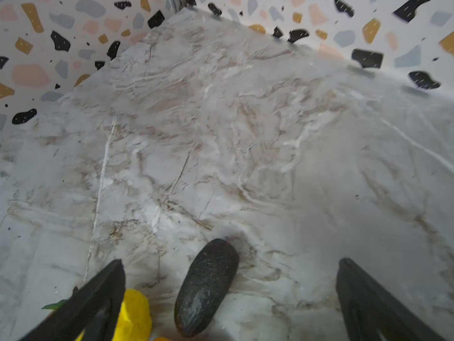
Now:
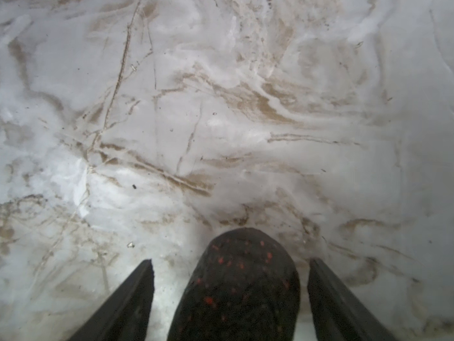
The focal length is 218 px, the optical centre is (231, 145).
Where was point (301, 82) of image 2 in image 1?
[258, 186]
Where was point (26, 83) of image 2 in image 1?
[141, 170]
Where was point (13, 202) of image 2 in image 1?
[125, 221]
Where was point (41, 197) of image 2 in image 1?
[137, 221]
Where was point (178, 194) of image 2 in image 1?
[198, 228]
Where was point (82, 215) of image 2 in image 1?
[154, 231]
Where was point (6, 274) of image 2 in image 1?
[115, 254]
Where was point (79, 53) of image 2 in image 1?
[166, 160]
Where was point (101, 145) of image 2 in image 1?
[168, 201]
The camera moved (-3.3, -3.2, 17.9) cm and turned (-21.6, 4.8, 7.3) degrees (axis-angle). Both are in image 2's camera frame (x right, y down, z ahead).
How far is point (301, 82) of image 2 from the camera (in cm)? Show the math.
Match in image 1: (258, 186)
Lens distortion: small
Without the rotation = (258, 186) rotated by (21.6, -4.8, -7.3) degrees = (239, 100)
Shift in x = 239 - 301 = -62 px
Pixels from centre = 239 - 231 = 8 px
Depth = (focal length × move right - pixels from centre × move ahead) / shift = (218 × (-3.3) - 8 × 17.9) / (-62) = (-719.4 - 143.2) / (-62) = -862.6 / (-62) = 13.9 cm
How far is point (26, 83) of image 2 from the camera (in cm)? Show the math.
Match in image 1: (141, 170)
Lens distortion: small
Without the rotation = (141, 170) rotated by (21.6, -4.8, -7.3) degrees = (115, 99)
Shift in x = 115 - 26 = 89 px
Pixels from centre = 115 - 231 = -116 px
Depth = (focal length × move right - pixels from centre × move ahead) / shift = (218 × (-3.3) - (-116) × 17.9) / 89 = (-719.4 - (-2076.4)) / 89 = 1357 / 89 = 15.2 cm
